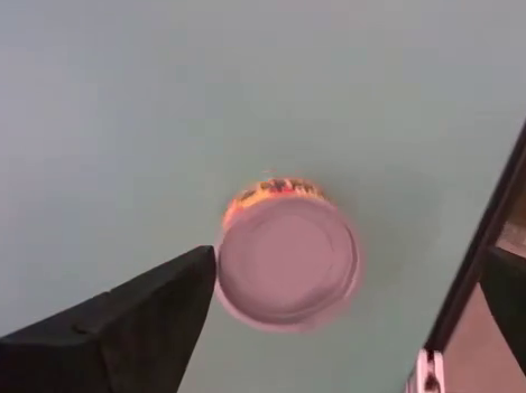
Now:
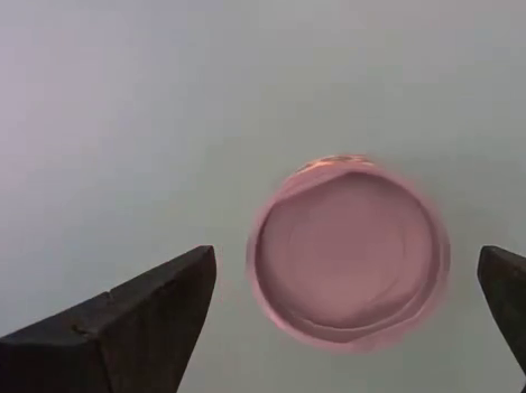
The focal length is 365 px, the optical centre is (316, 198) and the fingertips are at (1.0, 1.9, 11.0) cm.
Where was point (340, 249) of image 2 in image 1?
[282, 256]
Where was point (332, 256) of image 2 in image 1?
[276, 262]
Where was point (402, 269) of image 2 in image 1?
[330, 265]
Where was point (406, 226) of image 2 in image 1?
[332, 234]
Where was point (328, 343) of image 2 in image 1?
[277, 326]
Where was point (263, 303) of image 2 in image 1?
[224, 301]
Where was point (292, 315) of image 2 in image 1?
[247, 307]
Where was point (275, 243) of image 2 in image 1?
[230, 257]
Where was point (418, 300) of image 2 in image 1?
[344, 286]
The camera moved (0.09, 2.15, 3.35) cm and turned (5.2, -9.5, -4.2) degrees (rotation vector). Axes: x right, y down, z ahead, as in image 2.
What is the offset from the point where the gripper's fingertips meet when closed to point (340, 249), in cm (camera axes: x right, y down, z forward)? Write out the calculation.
Match in image 1: (282, 256)
Lens distortion: small
With the camera's turn undone = (282, 256) rotated by (-5.2, 9.5, 4.2) degrees = (337, 290)
Shift in y = 290 - 249 = 41 px
Pixels from centre = 290 - 198 = 92 px
Depth = (focal length × move down - pixels from centre × move ahead) / shift = (365 × 2.15 - 92 × 3.35) / 41 = (784.75 - 308.2) / 41 = 476.55 / 41 = 11.6 cm
Right of the camera = (x - centre x) × depth / focal length = (340 - 316) × 11.6 / 365 = 0.8 cm
Down from the camera = (y - centre y) × depth / focal length = (249 - 198) × 11.6 / 365 = 1.6 cm
From the fingertips = (right, down, depth) - fingertips = (0.8, 1.6, 11.6) - (1.0, 1.9, 11.0) = (-0.2, -0.3, 0.6) cm
Between the fingers? maybe
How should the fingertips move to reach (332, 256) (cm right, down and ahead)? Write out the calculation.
Match in image 1: (276, 262)
Lens distortion: small
With the camera's turn undone = (276, 262) rotated by (-5.2, 9.5, 4.2) degrees = (331, 295)
Shift in y = 295 - 256 = 39 px
Pixels from centre = 295 - 198 = 97 px
Depth = (focal length × move down - pixels from centre × move ahead) / shift = (365 × 2.15 - 97 × 3.35) / 39 = (784.75 - 324.95) / 39 = 459.8 / 39 = 11.8 cm
Right of the camera = (x - centre x) × depth / focal length = (332 - 316) × 11.8 / 365 = 0.5 cm
Down from the camera = (y - centre y) × depth / focal length = (256 - 198) × 11.8 / 365 = 1.9 cm
From the fingertips = (right, down, depth) - fingertips = (0.5, 1.9, 11.8) - (1.0, 1.9, 11.0) = (-0.5, 0.0, 0.8) cm
Between the fingers? maybe
